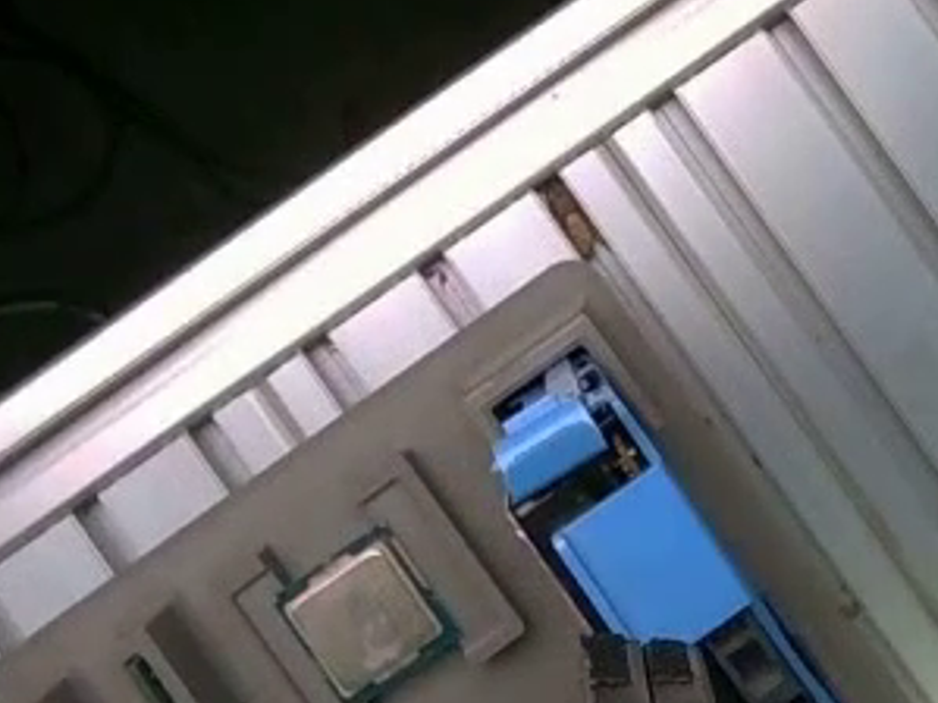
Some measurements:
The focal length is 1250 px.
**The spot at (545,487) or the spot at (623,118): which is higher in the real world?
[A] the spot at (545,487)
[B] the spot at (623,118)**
[A] the spot at (545,487)

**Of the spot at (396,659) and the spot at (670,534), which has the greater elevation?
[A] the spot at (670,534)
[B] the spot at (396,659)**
[A] the spot at (670,534)

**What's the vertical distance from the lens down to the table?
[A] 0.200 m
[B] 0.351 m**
[B] 0.351 m

